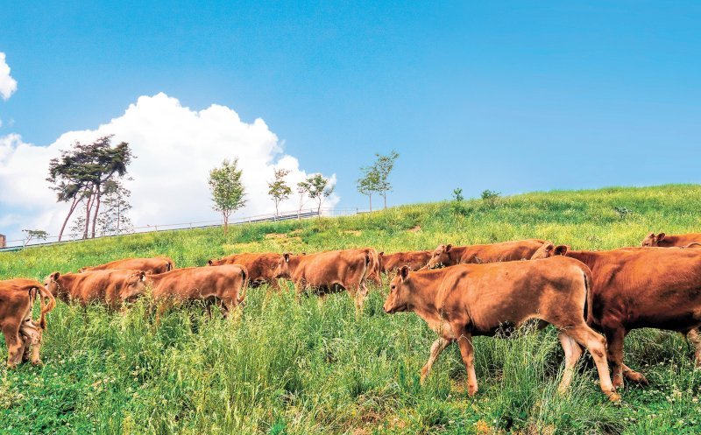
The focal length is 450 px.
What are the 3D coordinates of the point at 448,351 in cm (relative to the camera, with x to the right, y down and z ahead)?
(156, 214, 720)

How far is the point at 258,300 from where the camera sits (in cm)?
1112

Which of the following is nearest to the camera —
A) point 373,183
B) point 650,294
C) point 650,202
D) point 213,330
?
point 650,294

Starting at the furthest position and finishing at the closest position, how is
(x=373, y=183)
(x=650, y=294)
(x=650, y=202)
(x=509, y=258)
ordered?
(x=373, y=183), (x=650, y=202), (x=509, y=258), (x=650, y=294)

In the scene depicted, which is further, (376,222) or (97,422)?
(376,222)

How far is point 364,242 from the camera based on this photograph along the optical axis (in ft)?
82.5

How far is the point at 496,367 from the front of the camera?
6715 millimetres

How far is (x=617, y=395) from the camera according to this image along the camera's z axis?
215 inches

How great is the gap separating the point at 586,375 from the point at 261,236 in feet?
94.9

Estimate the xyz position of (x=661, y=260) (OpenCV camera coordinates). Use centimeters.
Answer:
(423, 59, 616)

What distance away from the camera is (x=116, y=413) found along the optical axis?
4965mm

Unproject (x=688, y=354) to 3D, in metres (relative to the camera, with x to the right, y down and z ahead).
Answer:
(5.05, 2.04, 6.75)

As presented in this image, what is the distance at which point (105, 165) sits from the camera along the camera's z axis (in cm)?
5909

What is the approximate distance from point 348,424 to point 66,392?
13.3 feet

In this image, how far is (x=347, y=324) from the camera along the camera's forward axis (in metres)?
8.35

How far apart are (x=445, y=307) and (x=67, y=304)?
9.65 m

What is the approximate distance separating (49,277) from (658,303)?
12.7 m

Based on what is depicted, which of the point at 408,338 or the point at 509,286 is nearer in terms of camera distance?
the point at 509,286

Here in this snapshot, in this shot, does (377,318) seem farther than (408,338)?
Yes

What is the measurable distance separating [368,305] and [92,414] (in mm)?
6026

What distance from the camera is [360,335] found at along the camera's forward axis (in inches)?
309

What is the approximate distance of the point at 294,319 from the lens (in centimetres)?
826

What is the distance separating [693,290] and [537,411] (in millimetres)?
2628
